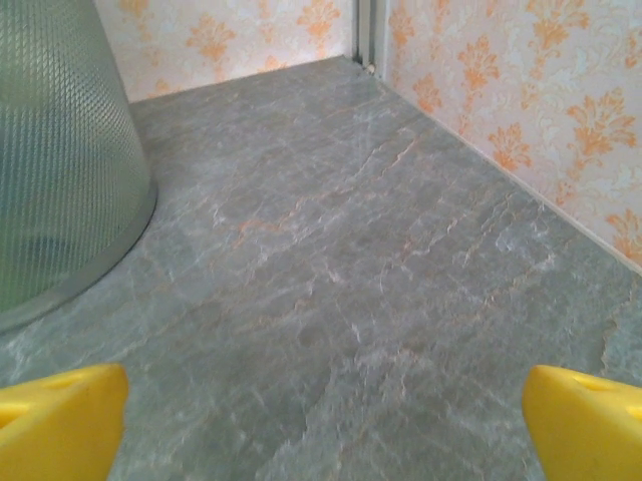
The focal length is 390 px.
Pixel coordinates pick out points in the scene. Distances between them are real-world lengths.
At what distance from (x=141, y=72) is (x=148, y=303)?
1.135 ft

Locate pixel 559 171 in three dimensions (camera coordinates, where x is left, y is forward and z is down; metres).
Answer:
(-0.207, 0.343, -0.058)

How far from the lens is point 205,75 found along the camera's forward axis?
497 millimetres

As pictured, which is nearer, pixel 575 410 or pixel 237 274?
pixel 575 410

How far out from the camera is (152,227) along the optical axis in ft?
0.947

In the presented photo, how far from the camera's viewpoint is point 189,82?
49.4 cm

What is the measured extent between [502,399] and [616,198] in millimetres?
212

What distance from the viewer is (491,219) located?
27.8 cm

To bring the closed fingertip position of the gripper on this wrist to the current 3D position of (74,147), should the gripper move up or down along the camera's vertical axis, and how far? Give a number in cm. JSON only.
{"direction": "up", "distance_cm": 8.3}

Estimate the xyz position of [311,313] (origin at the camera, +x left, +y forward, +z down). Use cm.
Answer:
(0.8, 23.0, 4.5)

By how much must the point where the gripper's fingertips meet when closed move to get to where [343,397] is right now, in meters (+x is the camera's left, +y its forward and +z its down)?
(-0.009, 0.100, 0.044)

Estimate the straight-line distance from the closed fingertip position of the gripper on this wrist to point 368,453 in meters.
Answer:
0.104

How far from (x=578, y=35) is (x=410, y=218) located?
0.188m

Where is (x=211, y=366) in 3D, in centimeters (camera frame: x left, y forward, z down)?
(6.1, 20.9, 6.9)

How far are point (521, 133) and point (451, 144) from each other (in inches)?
3.00

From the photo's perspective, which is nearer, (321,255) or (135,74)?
(321,255)

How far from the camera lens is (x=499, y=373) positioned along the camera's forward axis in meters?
0.198

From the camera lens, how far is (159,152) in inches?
14.29

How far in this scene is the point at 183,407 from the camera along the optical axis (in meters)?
0.194

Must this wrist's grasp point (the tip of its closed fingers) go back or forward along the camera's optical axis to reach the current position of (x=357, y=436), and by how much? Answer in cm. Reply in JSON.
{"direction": "forward", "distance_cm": 8.7}

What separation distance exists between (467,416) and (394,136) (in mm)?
252

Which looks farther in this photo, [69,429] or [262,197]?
[262,197]

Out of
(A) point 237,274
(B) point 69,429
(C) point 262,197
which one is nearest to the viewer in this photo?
(B) point 69,429

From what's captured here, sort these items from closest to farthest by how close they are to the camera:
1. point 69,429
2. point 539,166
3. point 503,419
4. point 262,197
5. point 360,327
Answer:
point 69,429 < point 503,419 < point 360,327 < point 262,197 < point 539,166

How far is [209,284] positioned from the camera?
249 millimetres

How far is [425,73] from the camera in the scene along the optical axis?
467 millimetres

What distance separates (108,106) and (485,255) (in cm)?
25.0
